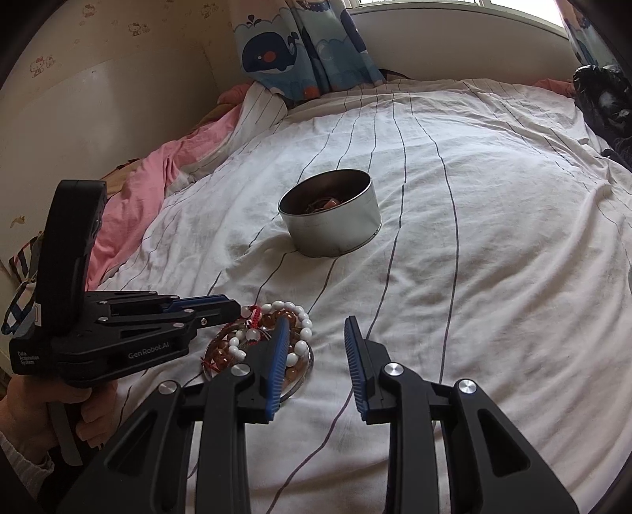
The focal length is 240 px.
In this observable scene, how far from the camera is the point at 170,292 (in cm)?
24.0

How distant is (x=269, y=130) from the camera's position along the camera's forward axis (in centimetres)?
71.2

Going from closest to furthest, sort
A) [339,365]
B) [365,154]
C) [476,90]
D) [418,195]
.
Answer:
[339,365], [418,195], [365,154], [476,90]

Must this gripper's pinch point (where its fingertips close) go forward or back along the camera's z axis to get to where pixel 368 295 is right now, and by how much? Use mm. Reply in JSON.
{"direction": "forward", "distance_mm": 49}

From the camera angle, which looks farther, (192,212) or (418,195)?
(192,212)

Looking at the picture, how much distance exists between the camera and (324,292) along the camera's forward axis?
0.195 meters

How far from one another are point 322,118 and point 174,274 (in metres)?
0.654

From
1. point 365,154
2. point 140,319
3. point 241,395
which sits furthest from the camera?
point 365,154

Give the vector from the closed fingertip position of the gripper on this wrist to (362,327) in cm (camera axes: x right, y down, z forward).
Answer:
(3.0, 0.7, 3.4)

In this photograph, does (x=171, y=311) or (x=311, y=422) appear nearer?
(x=311, y=422)

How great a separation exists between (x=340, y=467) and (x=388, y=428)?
33mm

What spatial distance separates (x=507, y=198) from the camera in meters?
0.183

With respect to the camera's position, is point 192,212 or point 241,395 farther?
point 192,212

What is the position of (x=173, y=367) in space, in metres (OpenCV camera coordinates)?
(-0.116, 0.082, 0.160)

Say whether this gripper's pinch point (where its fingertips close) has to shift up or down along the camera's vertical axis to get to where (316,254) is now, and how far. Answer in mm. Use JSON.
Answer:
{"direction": "up", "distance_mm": 47}

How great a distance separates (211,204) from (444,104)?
25.67 inches

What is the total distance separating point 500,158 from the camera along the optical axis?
0.247 meters

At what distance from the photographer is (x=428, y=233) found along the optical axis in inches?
7.68

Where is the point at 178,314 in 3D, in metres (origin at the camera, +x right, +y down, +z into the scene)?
(-0.091, 0.032, 0.139)

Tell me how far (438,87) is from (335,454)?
96.7cm

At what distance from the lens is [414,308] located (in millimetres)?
160

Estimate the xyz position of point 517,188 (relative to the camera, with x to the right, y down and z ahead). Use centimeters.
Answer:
(22.2, -8.6, 19.0)

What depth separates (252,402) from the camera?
0.200 ft

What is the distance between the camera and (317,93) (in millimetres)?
775

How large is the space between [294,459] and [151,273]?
31.7cm

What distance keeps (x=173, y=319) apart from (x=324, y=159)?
36.9 cm

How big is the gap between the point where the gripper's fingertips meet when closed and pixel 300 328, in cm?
3.7
